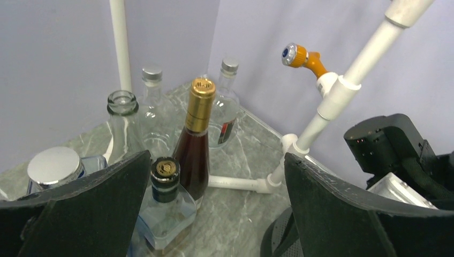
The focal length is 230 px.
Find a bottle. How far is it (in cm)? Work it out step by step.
Pixel: (191, 155)
Edges: (178, 141), (207, 144)
Apparent size = √((207 - 178)² + (144 - 141)²) = 29 px
True size ≈ 4.1 cm
Depth = focal length · true size / apparent size = 230 · 4.1 / 29 = 32.5 cm
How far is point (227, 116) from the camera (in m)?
0.520
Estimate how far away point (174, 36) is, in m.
0.602
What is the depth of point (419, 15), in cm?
24.4
